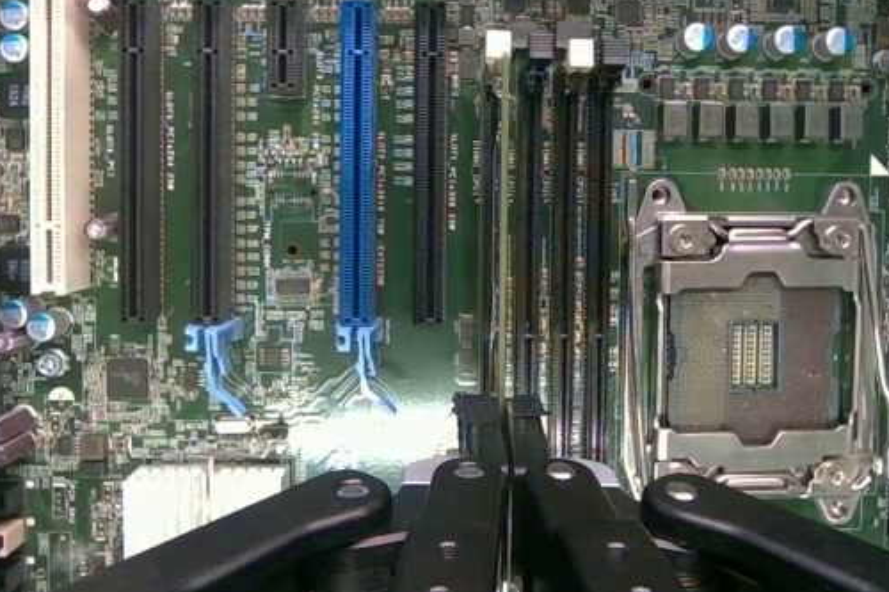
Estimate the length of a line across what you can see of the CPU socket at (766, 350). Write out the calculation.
Real size ~ 7.9 cm
Endpoints: (621, 348), (884, 353)
Size in pixels = sqrt((884 - 621)**2 + (353 - 348)**2) = 263 px
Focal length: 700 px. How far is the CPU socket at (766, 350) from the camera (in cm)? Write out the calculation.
Distance from the camera = focal length * real size / size in pixels = 700 * 7.9 / 263 = 21.0 cm
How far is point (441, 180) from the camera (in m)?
0.202
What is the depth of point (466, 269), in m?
0.205
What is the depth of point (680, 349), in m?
0.205
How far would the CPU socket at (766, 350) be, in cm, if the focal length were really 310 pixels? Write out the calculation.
Distance from the camera = focal length * real size / size in pixels = 310 * 7.9 / 263 = 9.3 cm
